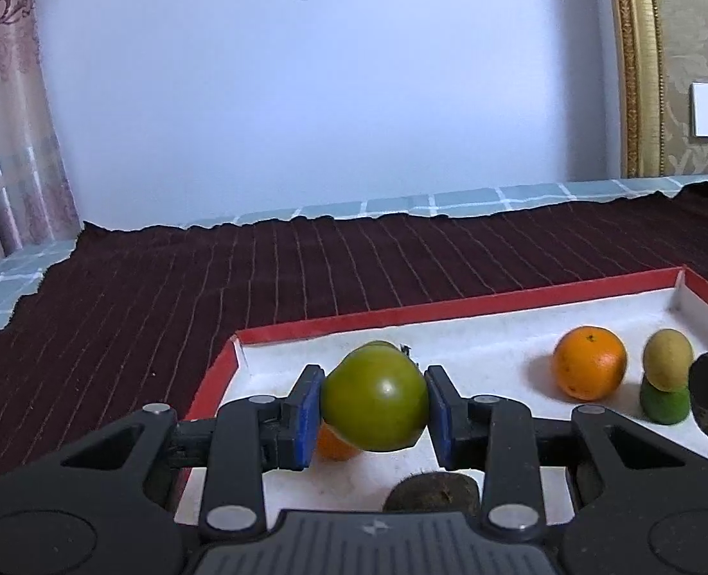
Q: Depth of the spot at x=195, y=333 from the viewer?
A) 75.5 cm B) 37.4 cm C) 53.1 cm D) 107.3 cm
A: B)
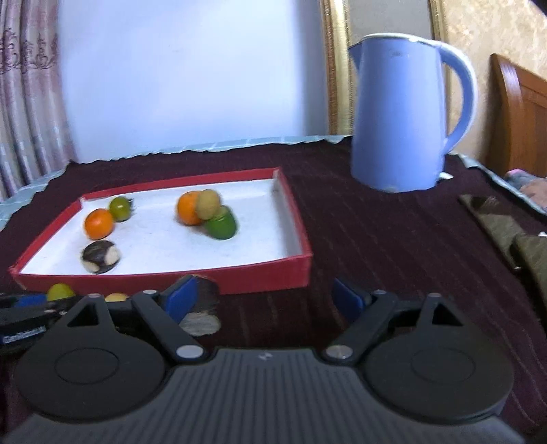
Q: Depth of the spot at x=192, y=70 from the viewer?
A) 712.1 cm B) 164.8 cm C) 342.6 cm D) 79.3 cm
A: D)
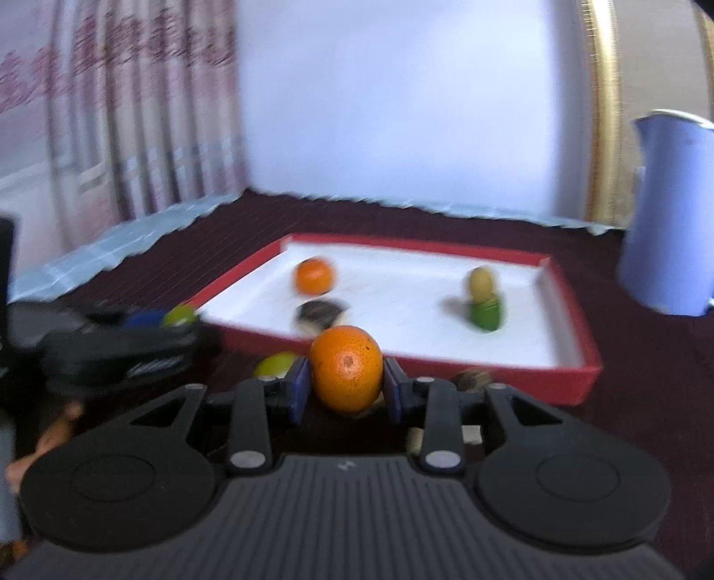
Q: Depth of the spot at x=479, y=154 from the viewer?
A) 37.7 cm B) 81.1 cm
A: B)
